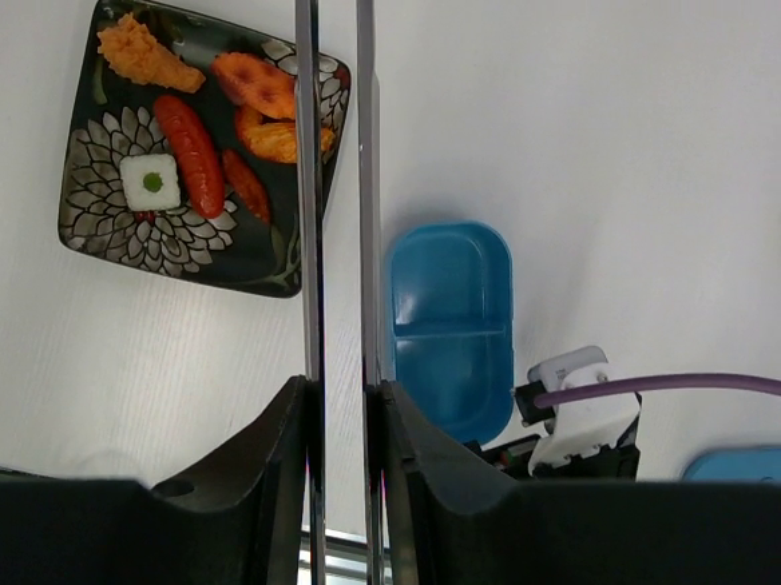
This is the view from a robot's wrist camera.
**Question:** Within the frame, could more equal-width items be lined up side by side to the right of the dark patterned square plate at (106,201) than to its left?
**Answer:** yes

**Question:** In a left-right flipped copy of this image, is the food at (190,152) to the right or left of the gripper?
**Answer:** right

